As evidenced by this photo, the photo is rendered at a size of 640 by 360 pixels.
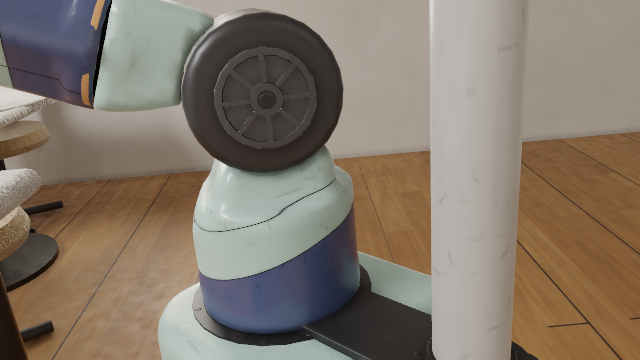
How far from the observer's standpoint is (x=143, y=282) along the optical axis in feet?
6.949

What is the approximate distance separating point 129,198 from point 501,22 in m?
2.995

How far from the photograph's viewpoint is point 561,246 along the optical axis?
2.123 metres

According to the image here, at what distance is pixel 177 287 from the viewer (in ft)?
6.762

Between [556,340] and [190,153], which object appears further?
[190,153]

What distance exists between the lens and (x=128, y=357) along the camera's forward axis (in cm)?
168.3

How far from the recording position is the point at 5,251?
4.824 feet

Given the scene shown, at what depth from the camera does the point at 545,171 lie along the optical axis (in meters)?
2.903

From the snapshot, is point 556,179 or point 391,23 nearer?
point 556,179

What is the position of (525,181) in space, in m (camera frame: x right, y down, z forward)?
(1.071, 0.008, 2.791)

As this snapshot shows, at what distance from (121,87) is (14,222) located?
1.396 meters

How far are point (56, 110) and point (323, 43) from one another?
3261 millimetres

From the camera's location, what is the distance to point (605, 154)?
10.103ft

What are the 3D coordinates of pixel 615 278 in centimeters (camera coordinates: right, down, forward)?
(103.8, 34.6, 188.1)

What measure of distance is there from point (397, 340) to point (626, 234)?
83.95 inches

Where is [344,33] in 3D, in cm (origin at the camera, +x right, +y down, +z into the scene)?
(14.3, -85.8, 313.6)

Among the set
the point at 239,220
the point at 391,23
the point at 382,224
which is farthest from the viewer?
the point at 391,23

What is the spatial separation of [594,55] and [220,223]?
3.427 meters

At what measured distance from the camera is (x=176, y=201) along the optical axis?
9.577ft

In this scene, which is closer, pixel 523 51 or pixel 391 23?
pixel 523 51

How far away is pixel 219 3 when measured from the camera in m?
3.048

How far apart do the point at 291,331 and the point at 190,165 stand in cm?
305.0

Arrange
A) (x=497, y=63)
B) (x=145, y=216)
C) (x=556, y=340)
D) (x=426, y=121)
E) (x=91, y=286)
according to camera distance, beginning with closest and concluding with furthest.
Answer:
1. (x=497, y=63)
2. (x=556, y=340)
3. (x=91, y=286)
4. (x=145, y=216)
5. (x=426, y=121)
